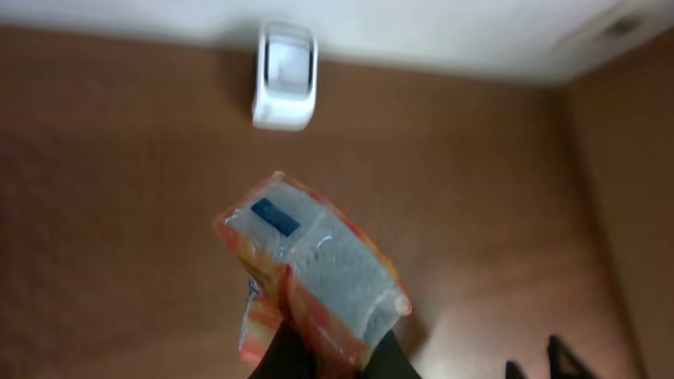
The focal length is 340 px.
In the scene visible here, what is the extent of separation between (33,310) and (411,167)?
58.7cm

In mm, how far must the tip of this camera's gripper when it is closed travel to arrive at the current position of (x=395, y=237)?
525

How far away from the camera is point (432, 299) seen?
0.611 metres

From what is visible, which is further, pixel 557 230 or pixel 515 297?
pixel 557 230

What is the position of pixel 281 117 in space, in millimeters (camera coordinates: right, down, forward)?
(-89, -114, 535)

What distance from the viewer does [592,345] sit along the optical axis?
0.767m

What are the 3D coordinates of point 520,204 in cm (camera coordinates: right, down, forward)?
(41.6, 3.3, 77.7)

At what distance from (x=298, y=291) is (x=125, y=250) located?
1.437 feet

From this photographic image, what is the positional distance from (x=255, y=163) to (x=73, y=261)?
0.851 ft

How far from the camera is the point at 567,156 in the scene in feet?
2.973

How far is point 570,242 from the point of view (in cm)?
82.2

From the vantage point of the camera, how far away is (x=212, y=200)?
19.29 inches

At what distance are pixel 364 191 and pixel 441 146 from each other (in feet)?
0.721

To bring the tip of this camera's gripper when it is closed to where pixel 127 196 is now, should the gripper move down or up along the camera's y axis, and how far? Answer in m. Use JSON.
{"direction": "up", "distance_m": 0.026}

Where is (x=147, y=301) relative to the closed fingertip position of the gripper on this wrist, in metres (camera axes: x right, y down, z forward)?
(-0.239, 0.106, 0.332)

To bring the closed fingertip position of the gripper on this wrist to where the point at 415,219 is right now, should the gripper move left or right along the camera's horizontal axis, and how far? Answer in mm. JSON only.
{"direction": "right", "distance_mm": 144}

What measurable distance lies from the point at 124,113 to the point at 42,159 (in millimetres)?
110

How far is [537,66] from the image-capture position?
2.728 feet

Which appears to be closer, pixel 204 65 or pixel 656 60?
pixel 204 65

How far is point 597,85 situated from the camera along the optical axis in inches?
34.47

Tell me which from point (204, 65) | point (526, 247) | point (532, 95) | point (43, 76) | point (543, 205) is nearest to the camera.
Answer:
point (43, 76)

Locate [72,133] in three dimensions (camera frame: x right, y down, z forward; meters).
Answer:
(-0.343, -0.074, 0.435)

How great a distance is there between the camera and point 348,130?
2.035 ft

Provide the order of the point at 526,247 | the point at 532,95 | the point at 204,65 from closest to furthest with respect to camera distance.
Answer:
1. the point at 204,65
2. the point at 526,247
3. the point at 532,95

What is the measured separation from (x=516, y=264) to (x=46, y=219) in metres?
0.803

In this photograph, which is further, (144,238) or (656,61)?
(656,61)

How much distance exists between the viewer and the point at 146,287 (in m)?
0.430
